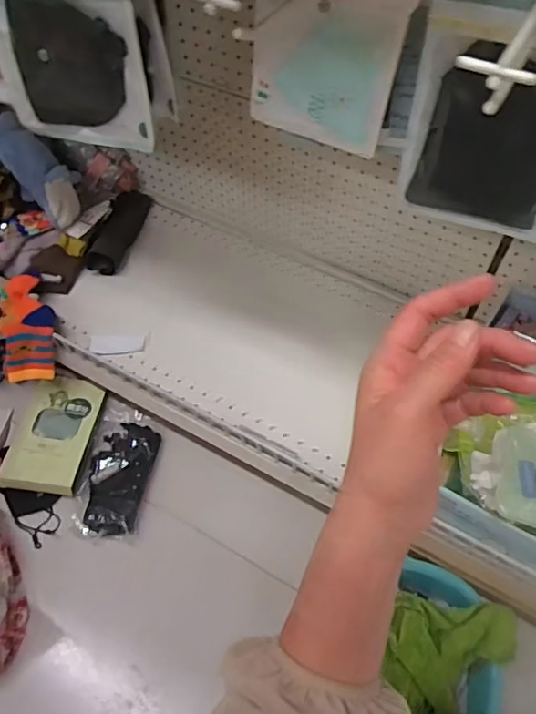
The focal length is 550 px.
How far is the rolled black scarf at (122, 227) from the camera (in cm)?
106.2
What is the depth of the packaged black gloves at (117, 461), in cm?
92.9
